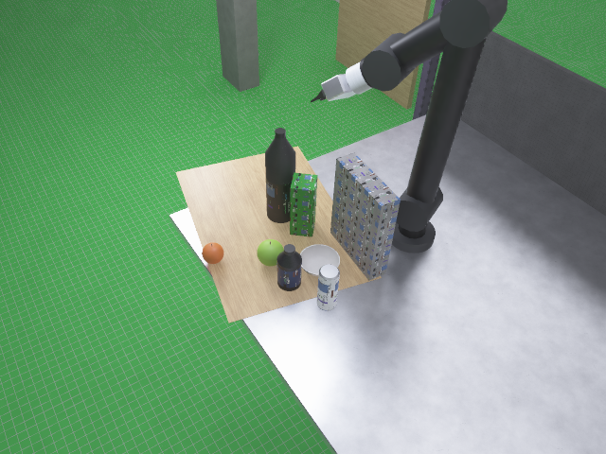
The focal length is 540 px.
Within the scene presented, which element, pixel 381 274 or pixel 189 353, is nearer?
pixel 381 274

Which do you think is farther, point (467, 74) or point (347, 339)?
point (347, 339)

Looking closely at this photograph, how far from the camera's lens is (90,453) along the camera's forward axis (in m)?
1.798

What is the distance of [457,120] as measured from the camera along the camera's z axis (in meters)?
1.316

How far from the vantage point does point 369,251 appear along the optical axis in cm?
145.9

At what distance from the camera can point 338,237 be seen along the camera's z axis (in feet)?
5.293

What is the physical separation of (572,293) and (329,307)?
2.230 ft

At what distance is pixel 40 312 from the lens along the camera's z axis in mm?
2195

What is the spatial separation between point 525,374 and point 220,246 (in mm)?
858

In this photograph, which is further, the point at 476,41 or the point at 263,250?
the point at 263,250

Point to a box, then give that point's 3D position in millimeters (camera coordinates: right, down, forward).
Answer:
(363, 215), at (157, -31, 1426)

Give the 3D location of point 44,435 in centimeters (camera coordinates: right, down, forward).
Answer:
(-87.0, 70.4, 183.7)

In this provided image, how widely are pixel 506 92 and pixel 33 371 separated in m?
1.972

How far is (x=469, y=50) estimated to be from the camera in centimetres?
117.3

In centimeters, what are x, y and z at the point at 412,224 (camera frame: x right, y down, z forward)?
(30.8, -0.7, 153.6)

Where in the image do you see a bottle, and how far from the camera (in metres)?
[289, 269], 1.425 metres

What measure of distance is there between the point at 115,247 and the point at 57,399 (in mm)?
743

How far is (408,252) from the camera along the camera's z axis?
159.8 centimetres

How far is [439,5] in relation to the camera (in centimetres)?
259.3
